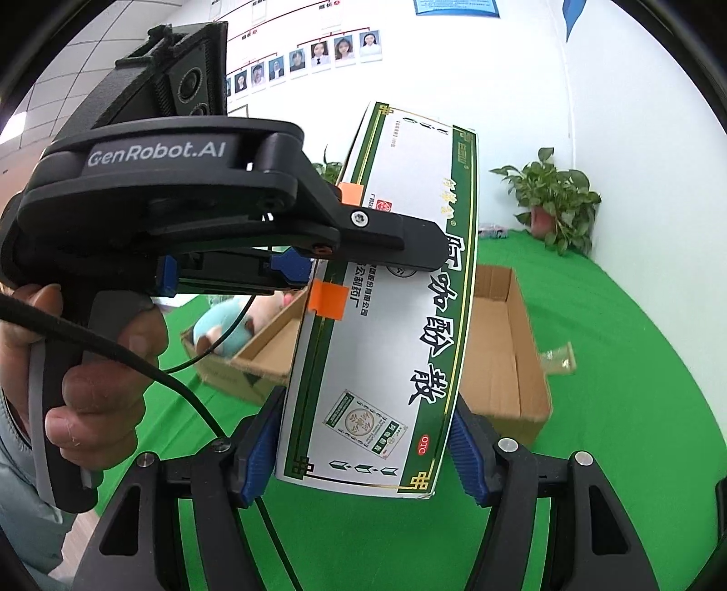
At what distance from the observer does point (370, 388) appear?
10.2cm

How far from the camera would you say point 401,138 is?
12.2cm

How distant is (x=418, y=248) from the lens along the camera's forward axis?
99mm

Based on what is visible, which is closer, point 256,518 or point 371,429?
point 371,429

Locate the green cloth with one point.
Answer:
[636,363]

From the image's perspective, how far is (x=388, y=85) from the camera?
954 millimetres

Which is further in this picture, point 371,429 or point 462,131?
point 462,131

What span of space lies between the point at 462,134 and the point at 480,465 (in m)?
0.163

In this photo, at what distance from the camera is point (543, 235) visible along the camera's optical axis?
89.4cm

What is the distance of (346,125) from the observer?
3.699 ft

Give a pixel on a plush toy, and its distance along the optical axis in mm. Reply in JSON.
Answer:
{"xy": [224, 324], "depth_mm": 355}

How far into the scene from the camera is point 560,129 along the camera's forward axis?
76.7cm

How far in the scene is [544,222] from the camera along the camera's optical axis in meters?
0.860

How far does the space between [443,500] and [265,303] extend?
1.164 ft

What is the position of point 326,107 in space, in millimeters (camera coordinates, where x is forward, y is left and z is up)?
(1103, 175, 1035)

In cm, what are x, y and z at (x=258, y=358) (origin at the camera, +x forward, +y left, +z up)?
(36.7, 14.4, -6.2)

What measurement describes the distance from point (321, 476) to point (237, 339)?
0.300 m

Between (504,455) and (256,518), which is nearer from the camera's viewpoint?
(504,455)

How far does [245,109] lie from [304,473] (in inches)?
72.80
